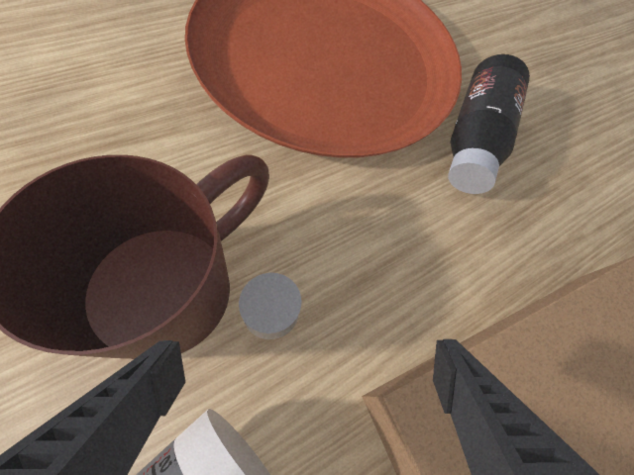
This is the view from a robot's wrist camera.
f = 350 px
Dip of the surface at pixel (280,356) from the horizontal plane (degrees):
0°
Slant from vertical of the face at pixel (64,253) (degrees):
3°
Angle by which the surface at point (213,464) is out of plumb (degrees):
72°
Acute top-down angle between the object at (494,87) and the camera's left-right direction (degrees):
66°
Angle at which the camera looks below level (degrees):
66°
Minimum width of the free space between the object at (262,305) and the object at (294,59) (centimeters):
8.3 cm
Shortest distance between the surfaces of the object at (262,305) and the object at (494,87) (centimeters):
12.7 cm
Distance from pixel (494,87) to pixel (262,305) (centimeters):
21.0 cm
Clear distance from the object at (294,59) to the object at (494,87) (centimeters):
0.5 cm
